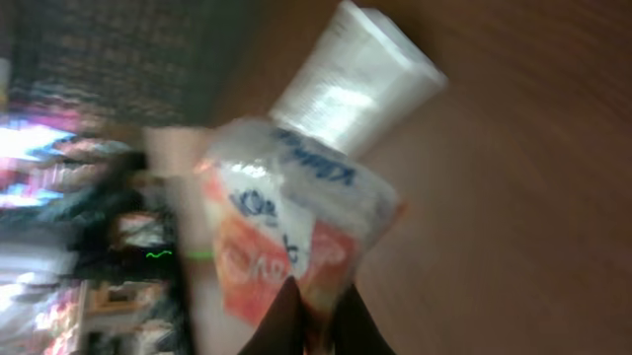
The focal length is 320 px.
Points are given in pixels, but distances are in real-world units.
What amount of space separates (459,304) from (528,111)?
0.118 m

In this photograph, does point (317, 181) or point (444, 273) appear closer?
point (317, 181)

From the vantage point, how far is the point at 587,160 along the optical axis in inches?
6.07

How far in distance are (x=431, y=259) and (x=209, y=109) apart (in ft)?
1.503

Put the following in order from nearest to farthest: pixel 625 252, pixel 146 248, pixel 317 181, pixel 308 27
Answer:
pixel 317 181 → pixel 625 252 → pixel 308 27 → pixel 146 248

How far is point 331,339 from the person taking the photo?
7.8 cm

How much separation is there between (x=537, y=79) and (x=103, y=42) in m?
0.470

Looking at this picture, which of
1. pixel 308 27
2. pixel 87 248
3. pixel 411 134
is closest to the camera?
pixel 411 134

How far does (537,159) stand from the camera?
0.170 metres

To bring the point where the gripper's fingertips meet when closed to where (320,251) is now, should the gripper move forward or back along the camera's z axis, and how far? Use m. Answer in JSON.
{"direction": "back", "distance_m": 0.018}

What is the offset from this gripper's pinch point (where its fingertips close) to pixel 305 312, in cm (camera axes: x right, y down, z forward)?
(-0.2, -0.2, -1.8)

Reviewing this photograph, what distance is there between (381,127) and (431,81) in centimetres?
5.0

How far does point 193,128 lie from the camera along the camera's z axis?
0.601m

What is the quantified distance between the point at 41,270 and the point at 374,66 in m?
0.501

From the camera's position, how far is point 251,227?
9.5cm

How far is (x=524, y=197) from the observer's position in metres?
0.172

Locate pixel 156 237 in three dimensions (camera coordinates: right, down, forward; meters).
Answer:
(-0.271, 0.106, 0.552)

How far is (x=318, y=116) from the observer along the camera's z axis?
0.889ft

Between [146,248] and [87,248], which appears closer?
[87,248]

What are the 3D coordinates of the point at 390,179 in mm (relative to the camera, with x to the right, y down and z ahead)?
(58, 3, 242)

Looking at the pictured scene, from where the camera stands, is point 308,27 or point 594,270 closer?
point 594,270

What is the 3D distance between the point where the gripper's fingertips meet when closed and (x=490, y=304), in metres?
0.133

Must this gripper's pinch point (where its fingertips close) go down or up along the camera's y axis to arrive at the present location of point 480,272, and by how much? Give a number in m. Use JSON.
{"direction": "down", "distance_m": 0.021}

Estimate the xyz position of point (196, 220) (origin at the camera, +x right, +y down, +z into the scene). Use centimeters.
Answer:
(-19.2, 7.2, 52.4)

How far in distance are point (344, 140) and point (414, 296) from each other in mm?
131

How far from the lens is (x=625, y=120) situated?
0.146 metres

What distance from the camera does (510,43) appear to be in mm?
190
